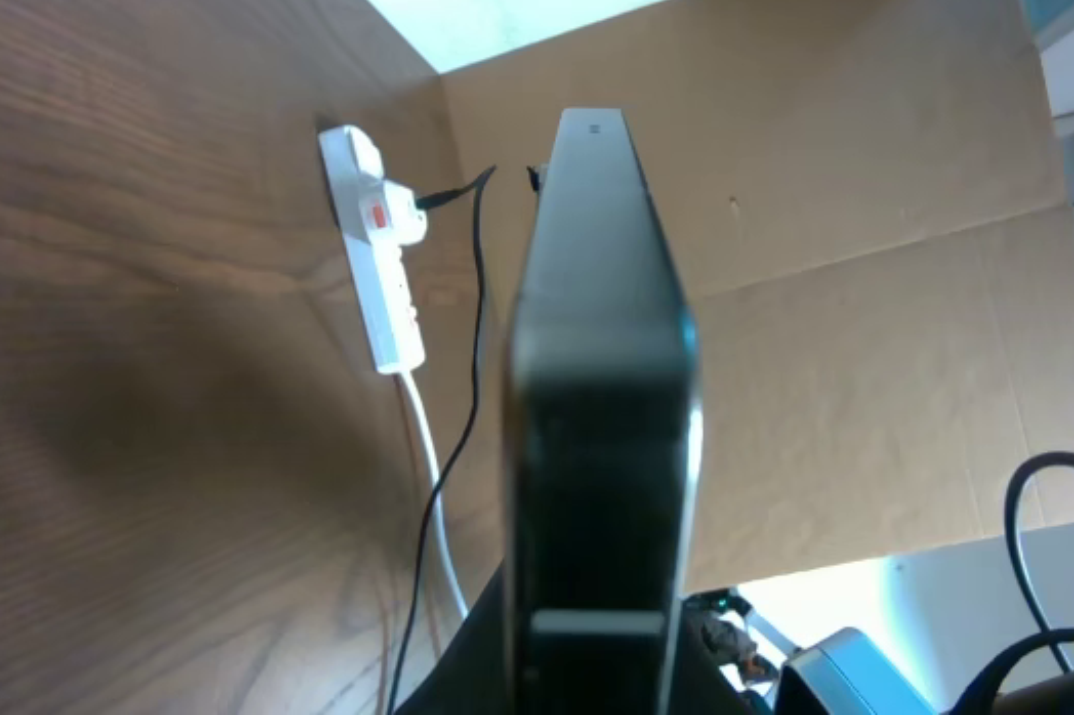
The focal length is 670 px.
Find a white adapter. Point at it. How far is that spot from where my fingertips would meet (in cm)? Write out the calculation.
Where the fingertips would meet: at (571, 584), depth ≈ 9.5 cm
White adapter: at (378, 216), depth ≈ 52.5 cm
Forward = object depth − fingertip depth = 52.5 − 9.5 = 43.0 cm
Right of the fingertips ≈ -15.6 cm
Down from the fingertips ≈ -13.8 cm
Distance = √(forward² + right² + down²) = √(43.0² + (-15.6)² + (-13.8)²) = 47.8 cm
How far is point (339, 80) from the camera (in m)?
0.61
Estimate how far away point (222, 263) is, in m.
0.38
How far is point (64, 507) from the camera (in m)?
0.25
